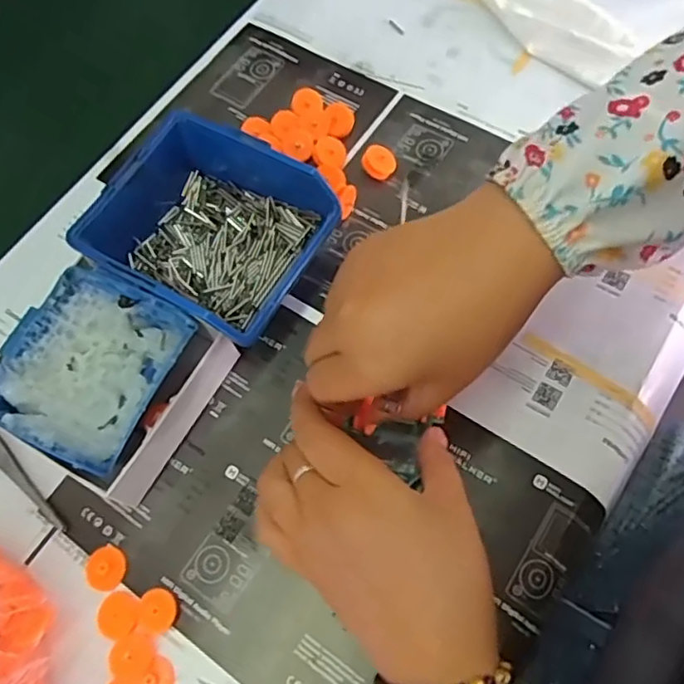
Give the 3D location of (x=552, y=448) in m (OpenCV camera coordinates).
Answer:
(0.118, 0.060, 0.338)

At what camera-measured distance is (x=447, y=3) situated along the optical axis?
48.2 centimetres

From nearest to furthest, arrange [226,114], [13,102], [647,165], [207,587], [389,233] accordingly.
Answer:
[647,165] < [389,233] < [207,587] < [226,114] < [13,102]

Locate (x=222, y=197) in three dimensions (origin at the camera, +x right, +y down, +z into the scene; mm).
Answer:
(-78, -95, 398)

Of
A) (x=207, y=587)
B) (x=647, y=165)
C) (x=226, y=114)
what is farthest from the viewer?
(x=226, y=114)

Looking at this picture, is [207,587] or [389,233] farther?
[207,587]

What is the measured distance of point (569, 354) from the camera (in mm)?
359

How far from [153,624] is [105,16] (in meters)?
0.89

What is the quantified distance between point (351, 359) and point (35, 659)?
0.21 metres

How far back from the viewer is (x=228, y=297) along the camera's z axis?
38.0 cm

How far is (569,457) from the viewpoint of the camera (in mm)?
335

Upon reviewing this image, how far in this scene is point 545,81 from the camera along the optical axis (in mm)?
441

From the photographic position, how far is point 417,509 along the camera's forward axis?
0.27 metres

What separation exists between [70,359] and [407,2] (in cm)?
37.7

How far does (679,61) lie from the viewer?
25.8 cm

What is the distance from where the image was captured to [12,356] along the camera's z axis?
0.33 m

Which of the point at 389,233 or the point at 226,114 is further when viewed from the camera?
the point at 226,114

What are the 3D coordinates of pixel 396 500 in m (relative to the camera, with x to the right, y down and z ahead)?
(0.024, 0.070, 0.268)

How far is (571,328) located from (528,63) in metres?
0.21

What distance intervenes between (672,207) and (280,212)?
223 millimetres

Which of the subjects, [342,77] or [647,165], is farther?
[342,77]

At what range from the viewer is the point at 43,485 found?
350 millimetres

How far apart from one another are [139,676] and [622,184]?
321 mm
